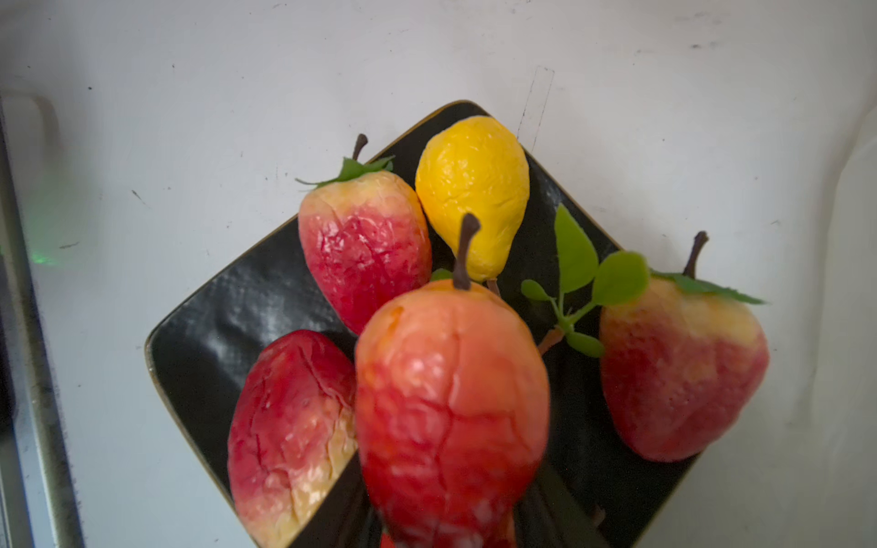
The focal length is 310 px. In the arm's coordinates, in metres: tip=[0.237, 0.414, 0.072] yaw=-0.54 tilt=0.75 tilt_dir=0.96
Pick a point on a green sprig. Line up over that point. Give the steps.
Green sprig: pixel (579, 275)
Spot straight below the gripper: (444, 442)
Gap right in the image ≈ 0.052 m
Gap up in the image ≈ 0.051 m
Image right, in the arm's axes = (cos(yaw), sin(yaw)) = (cos(-0.54), sin(-0.54)) = (0.858, -0.514)
Image up, in the arm's axes = (-sin(yaw), cos(yaw)) = (0.514, 0.858)
Move = gap right * image right + gap up * image up = 0.052 * (0.858, -0.514) + 0.051 * (0.514, 0.858) = (0.071, 0.017) m
New position = tip + move = (0.237, 0.414) + (0.071, 0.017) = (0.308, 0.431) m
Distance to move = sqrt(0.071^2 + 0.017^2) = 0.073 m
Lined up before moving (within 0.02 m)? 0.073 >= 0.02, so no
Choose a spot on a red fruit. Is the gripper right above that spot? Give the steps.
Red fruit: pixel (451, 393)
Spot straight below the gripper: (444, 442)
Gap right in the image ≈ 0.000 m
Gap up in the image ≈ 0.016 m
Image right, in the arm's axes = (cos(yaw), sin(yaw)) = (cos(-0.54), sin(-0.54)) = (0.858, -0.514)
Image up, in the arm's axes = (-sin(yaw), cos(yaw)) = (0.514, 0.858)
Move = gap right * image right + gap up * image up = 0.000 * (0.858, -0.514) + 0.016 * (0.514, 0.858) = (0.008, 0.014) m
New position = tip + move = (0.237, 0.414) + (0.008, 0.014) = (0.245, 0.428) m
Distance to move = sqrt(0.008^2 + 0.014^2) = 0.016 m
Lined up (within 0.02 m)? 0.016 < 0.02, so yes
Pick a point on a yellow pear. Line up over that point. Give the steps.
Yellow pear: pixel (474, 189)
Spot straight below the gripper: (444, 442)
Gap right in the image ≈ 0.013 m
Gap up in the image ≈ 0.083 m
Image right, in the arm's axes = (cos(yaw), sin(yaw)) = (cos(-0.54), sin(-0.54)) = (0.858, -0.514)
Image up, in the arm's axes = (-sin(yaw), cos(yaw)) = (0.514, 0.858)
Move = gap right * image right + gap up * image up = 0.013 * (0.858, -0.514) + 0.083 * (0.514, 0.858) = (0.054, 0.065) m
New position = tip + move = (0.237, 0.414) + (0.054, 0.065) = (0.291, 0.479) m
Distance to move = sqrt(0.054^2 + 0.065^2) = 0.085 m
Lined up before moving (within 0.02 m)? 0.085 >= 0.02, so no
